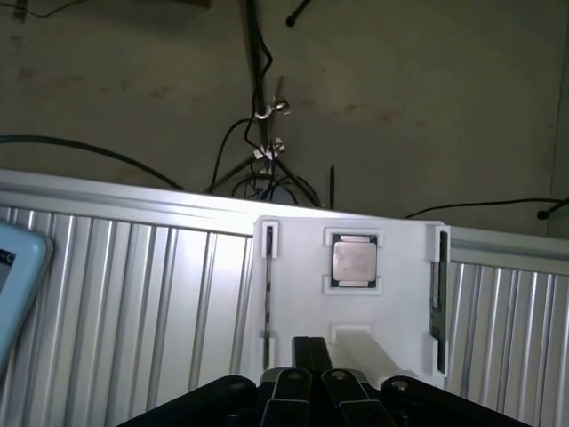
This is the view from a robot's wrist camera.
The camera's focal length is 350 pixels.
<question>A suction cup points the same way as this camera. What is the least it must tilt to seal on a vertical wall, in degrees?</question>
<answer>86</answer>
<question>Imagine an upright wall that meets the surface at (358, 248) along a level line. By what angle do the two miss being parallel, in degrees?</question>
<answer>85</answer>
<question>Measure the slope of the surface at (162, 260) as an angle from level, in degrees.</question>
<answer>0</answer>
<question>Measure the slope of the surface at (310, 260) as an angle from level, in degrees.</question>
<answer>1</answer>
